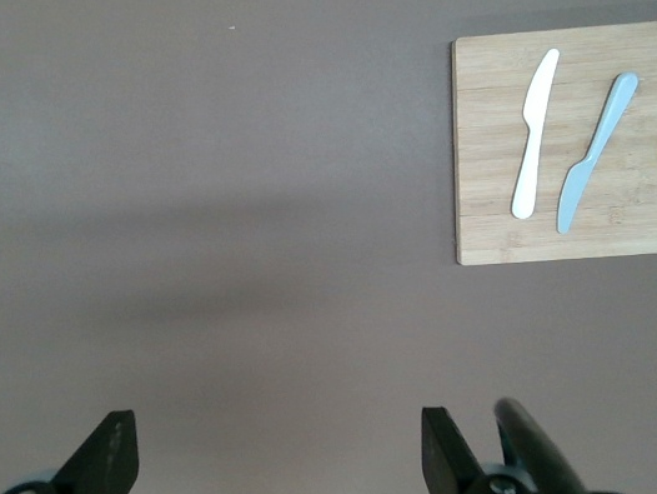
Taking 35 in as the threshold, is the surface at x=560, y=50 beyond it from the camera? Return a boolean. False
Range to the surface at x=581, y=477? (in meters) Maybe 0.598 m.
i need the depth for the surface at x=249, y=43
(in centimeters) Somewhere near 49.9 cm.
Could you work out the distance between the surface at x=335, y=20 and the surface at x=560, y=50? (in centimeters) The distance is about 23.0 cm.
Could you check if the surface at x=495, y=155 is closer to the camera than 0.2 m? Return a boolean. False
